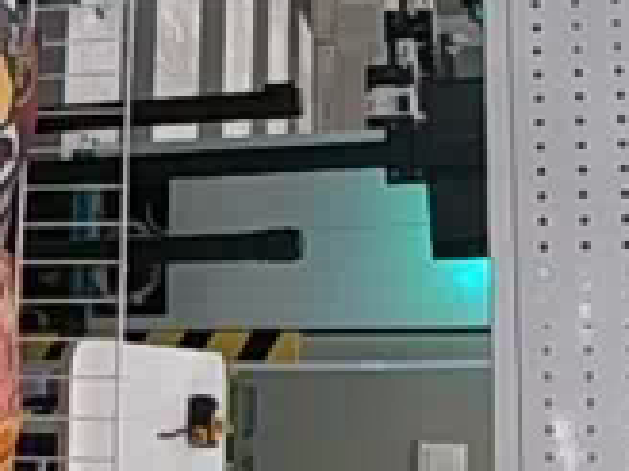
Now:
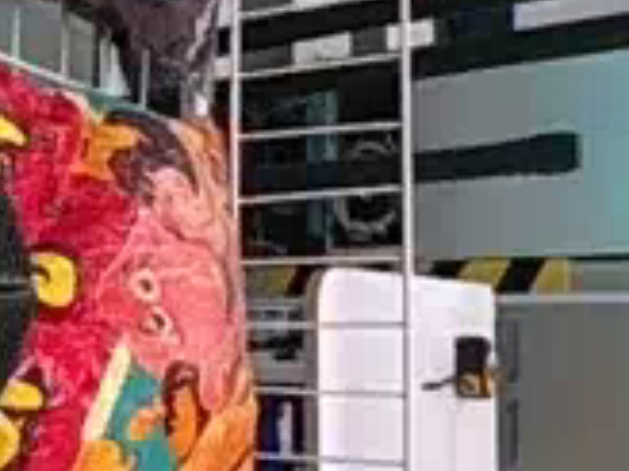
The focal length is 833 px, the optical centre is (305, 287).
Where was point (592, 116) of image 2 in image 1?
[311, 219]
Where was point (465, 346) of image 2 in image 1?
[196, 404]
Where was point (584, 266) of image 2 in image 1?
[310, 338]
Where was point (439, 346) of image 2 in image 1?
[175, 403]
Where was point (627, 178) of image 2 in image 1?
[346, 266]
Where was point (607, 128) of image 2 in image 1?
[323, 228]
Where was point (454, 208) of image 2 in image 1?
[206, 284]
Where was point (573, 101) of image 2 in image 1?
[296, 206]
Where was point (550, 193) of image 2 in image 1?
[281, 276]
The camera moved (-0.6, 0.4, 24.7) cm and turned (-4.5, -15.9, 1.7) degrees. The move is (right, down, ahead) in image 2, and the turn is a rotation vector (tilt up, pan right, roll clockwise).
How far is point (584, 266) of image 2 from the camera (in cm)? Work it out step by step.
Match in image 1: (310, 338)
Lens distortion: small
With the camera's turn undone = (310, 338) rotated by (4.5, 15.9, -1.7) degrees = (548, 269)
Parallax in x = 548 − 584 = -36 px
Pixels from centre = 548 − 305 = 243 px
Depth = (focal length × move right − pixels from centre × move ahead) ÷ parallax = (833 × (-0.6) − 243 × 24.7) ÷ (-36) = (-499.8 − 6002.1) ÷ (-36) = -6501.9 ÷ (-36) = 180.6 cm
